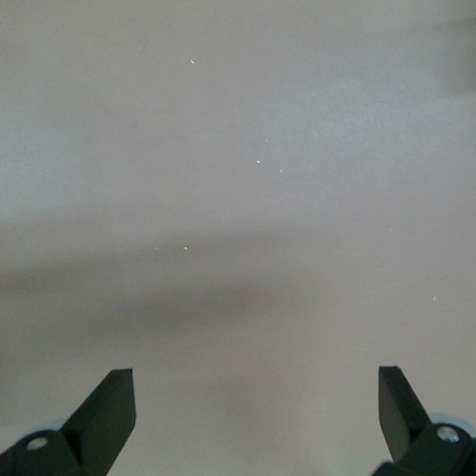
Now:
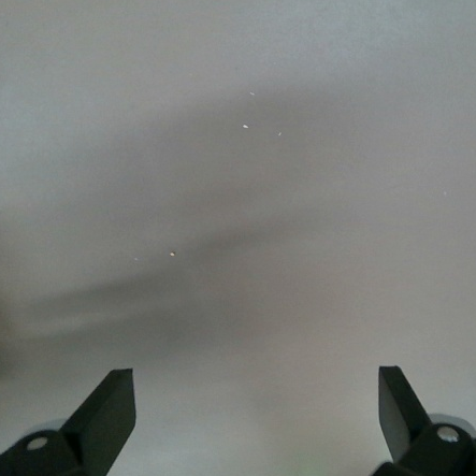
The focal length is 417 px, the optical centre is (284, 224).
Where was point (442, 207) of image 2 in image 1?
[389, 239]
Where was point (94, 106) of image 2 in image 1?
[156, 129]
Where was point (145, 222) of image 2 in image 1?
[171, 219]
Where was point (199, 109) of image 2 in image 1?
[229, 143]
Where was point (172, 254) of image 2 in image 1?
[185, 246]
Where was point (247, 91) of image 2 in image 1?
[265, 137]
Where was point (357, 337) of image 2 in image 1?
[316, 338]
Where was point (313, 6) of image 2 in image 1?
[316, 91]
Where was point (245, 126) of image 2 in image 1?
[259, 160]
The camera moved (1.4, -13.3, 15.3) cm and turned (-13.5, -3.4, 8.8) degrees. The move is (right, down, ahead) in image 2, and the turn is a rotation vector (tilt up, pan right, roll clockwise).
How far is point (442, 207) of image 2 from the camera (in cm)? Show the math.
Same point in image 1: (389, 239)
Lens distortion: small
Without the rotation = (389, 239) rotated by (13.5, 3.4, -8.8) degrees = (412, 120)
Disparity in y = 120 - 207 = -87 px
Pixels from centre = 120 - 224 = -104 px
Depth = (focal length * move down - pixels from centre * move ahead) / disparity = (417 * (-13.3) - (-104) * 15.3) / (-87) = (-5546.1 - (-1591.2)) / (-87) = -3954.9 / (-87) = 45.5 cm
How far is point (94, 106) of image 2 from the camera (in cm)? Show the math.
Same point in image 1: (156, 129)
Lens distortion: small
Without the rotation = (156, 129) rotated by (13.5, 3.4, -8.8) degrees = (152, 42)
Disparity in y = 42 - 106 = -64 px
Pixels from centre = 42 - 224 = -182 px
Depth = (focal length * move down - pixels from centre * move ahead) / disparity = (417 * (-13.3) - (-182) * 15.3) / (-64) = (-5546.1 - (-2784.6)) / (-64) = -2761.5 / (-64) = 43.1 cm
